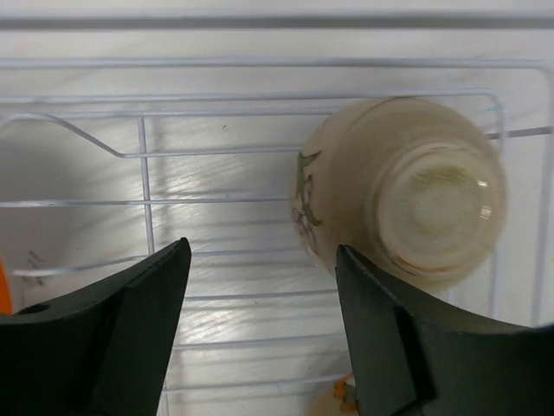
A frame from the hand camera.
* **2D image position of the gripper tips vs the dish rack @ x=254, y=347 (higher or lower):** higher
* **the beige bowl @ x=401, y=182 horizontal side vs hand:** right
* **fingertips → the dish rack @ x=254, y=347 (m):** 0.12
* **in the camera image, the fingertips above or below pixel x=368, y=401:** above
